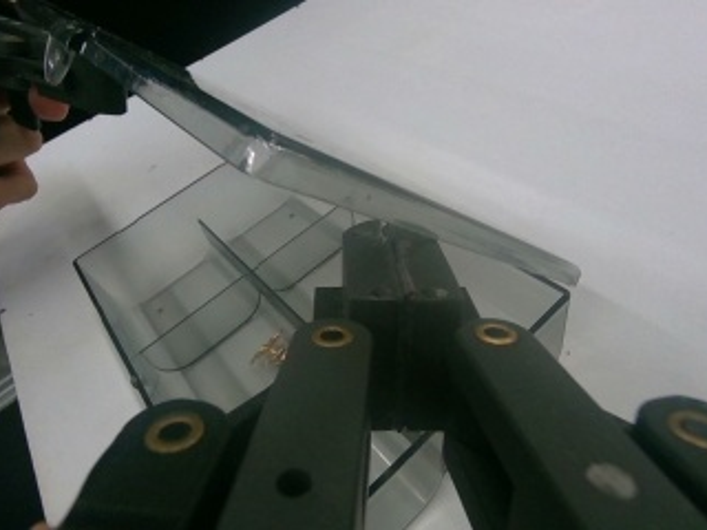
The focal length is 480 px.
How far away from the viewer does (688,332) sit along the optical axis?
0.578 ft

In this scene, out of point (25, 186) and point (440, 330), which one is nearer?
point (440, 330)

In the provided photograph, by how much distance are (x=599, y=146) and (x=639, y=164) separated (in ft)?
0.078

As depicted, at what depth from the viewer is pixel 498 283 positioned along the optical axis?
0.209m

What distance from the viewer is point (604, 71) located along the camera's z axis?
299 millimetres

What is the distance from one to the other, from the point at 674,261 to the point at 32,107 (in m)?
0.303

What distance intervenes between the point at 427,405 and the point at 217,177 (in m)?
0.199

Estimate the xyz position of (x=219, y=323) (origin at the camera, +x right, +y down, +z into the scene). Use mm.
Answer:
(-65, 29, 234)

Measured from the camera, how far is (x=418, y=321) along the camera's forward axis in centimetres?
8.1

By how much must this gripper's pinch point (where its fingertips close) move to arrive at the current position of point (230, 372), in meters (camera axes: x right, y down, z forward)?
(-0.063, 0.041, 0.101)

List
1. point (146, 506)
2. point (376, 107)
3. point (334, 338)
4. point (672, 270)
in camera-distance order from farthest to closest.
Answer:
point (376, 107)
point (672, 270)
point (334, 338)
point (146, 506)

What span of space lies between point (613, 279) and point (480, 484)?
160 millimetres

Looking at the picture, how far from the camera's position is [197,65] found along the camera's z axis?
0.481m

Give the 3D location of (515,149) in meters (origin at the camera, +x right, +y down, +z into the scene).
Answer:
(0.092, -0.065, 0.271)

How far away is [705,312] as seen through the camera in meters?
0.179

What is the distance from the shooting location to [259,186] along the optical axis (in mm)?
270

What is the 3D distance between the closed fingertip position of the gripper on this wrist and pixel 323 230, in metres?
0.154

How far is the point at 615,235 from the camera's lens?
0.700 ft

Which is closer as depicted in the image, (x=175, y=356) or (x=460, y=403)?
(x=460, y=403)

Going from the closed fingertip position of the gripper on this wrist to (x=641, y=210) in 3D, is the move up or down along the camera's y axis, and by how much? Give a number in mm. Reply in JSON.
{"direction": "up", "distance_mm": 31}

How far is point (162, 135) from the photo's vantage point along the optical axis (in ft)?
1.294

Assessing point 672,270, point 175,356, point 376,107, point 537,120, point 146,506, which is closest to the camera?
point 146,506

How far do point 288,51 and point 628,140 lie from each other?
30.9 centimetres

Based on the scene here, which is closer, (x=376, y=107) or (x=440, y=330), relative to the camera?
(x=440, y=330)

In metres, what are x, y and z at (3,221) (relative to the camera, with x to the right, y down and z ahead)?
(-0.269, -0.033, 0.364)

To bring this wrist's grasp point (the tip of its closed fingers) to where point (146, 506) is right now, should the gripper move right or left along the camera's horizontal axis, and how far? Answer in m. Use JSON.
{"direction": "left", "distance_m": 0.029}

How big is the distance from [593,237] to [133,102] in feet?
1.391
